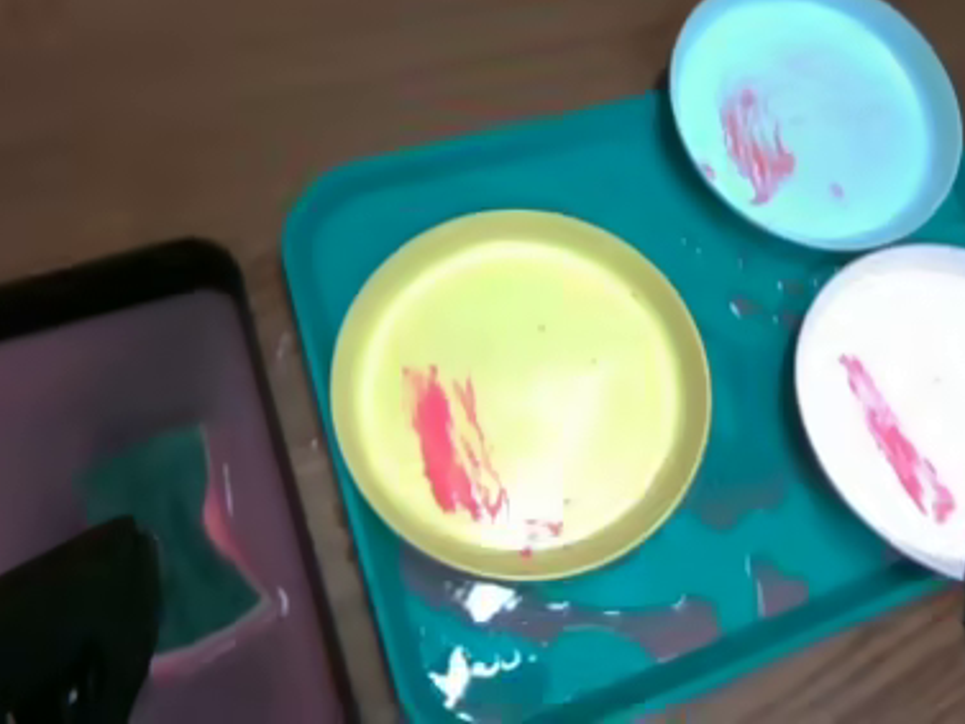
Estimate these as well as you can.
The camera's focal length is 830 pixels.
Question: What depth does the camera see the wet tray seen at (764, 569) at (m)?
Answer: 0.413 m

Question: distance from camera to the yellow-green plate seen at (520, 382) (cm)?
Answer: 42.8 cm

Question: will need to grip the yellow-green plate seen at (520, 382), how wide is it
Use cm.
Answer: 18.7 cm

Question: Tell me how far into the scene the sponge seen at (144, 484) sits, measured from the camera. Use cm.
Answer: 35.5 cm

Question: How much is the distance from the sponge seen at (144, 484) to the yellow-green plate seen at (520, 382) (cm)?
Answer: 17.7 cm

